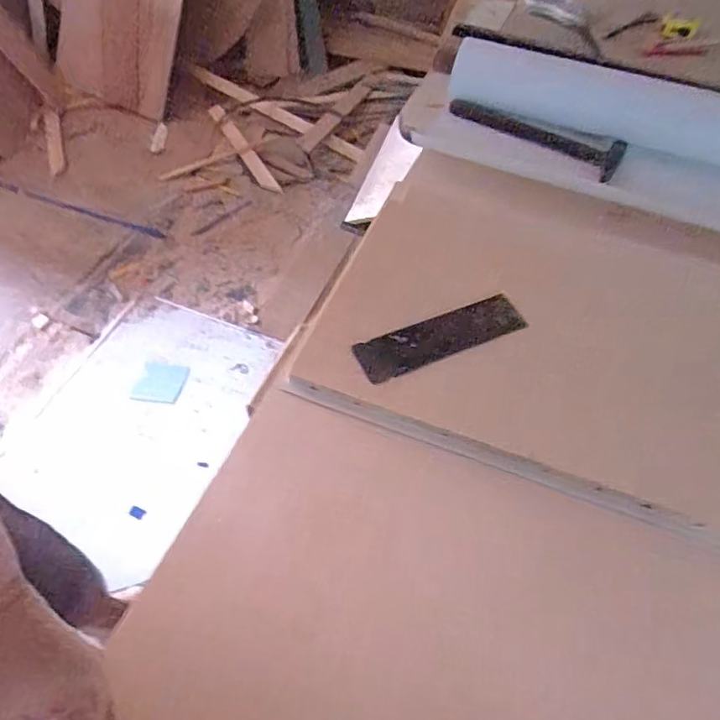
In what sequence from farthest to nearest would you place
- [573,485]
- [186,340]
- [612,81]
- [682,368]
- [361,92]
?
[361,92] > [186,340] > [612,81] > [682,368] > [573,485]

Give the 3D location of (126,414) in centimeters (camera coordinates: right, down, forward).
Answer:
(-60.2, 14.2, 140.1)

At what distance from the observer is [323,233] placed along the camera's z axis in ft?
5.659

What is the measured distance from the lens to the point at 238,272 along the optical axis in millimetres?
1653

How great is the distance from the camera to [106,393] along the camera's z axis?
4.739 feet

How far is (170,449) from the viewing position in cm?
133.9

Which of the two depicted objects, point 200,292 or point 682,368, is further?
point 200,292

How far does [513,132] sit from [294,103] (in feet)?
4.815

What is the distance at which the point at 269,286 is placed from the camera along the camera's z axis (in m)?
1.635

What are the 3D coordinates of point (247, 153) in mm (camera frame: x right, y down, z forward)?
(-382, -705, 1854)

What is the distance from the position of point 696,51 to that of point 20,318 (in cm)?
174.9

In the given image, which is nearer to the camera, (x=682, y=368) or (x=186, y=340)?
(x=682, y=368)

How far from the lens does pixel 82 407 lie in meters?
1.426

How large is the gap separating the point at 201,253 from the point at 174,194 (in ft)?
1.195

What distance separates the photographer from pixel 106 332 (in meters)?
1.520

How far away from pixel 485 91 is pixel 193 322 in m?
1.022

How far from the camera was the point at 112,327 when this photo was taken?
59.91 inches

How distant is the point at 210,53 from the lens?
2.194 m

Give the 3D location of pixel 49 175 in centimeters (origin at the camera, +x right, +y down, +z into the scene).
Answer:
(-118.2, -70.2, 207.4)

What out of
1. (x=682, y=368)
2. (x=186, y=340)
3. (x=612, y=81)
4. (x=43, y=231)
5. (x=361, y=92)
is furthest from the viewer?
(x=361, y=92)

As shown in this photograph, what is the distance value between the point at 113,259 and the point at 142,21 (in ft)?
3.414

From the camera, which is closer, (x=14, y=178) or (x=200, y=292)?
(x=200, y=292)

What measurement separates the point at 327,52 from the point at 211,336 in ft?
4.582
